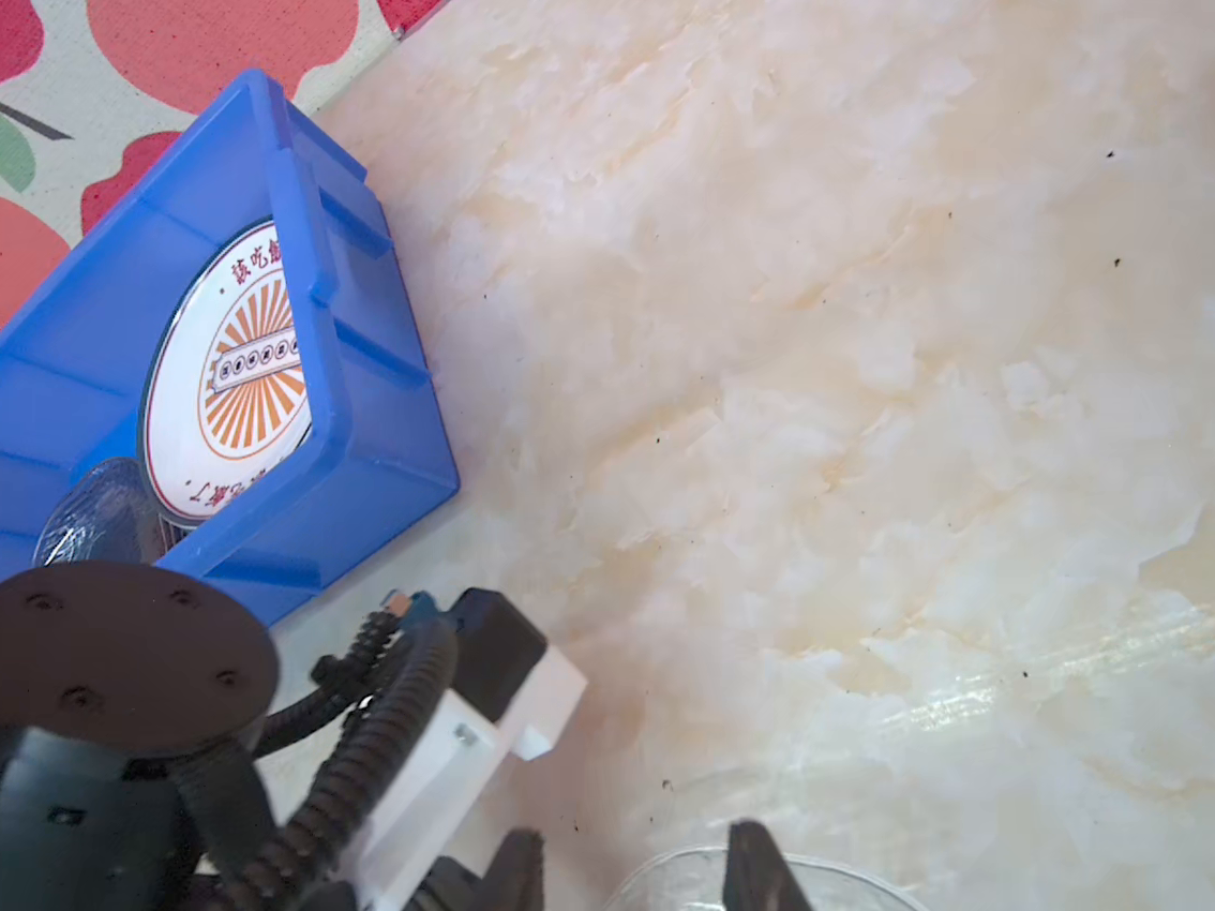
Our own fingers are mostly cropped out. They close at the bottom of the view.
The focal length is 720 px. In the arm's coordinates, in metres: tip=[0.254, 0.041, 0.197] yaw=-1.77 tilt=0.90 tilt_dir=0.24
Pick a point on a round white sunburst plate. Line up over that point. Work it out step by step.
Round white sunburst plate: at (223, 413)
Where the gripper would land: (874, 766)
Error right in the image ≈ -0.351 m
Error up in the image ≈ 0.175 m
Image right, in the arm's axes = (cos(yaw), sin(yaw)) = (cos(-1.77), sin(-1.77)) = (-0.198, -0.980)
Image up, in the arm's axes = (-sin(yaw), cos(yaw)) = (0.980, -0.198)
Move = error right × image right + error up × image up = -0.351 × (-0.198, -0.980) + 0.175 × (0.980, -0.198) = (0.241, 0.309) m
Target = tip + move = (0.254, 0.041) + (0.241, 0.309) = (0.495, 0.350) m
Distance to move = √(0.241² + 0.309²) = 0.392 m
Already lined up (within 0.02 m)? 0.392 ≥ 0.02, so no
